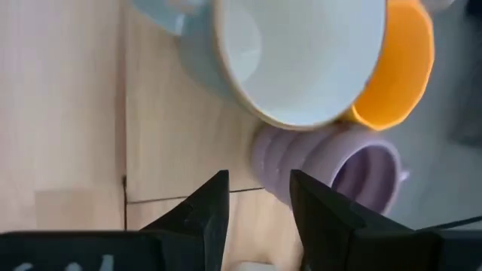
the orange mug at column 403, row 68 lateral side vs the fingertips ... right
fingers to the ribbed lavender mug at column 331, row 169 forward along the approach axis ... 5.2 centimeters
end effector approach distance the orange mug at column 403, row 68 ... 10.6 centimeters
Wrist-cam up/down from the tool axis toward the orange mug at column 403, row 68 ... up
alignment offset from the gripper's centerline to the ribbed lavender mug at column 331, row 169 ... right by 5.2 centimeters; down by 2.3 centimeters
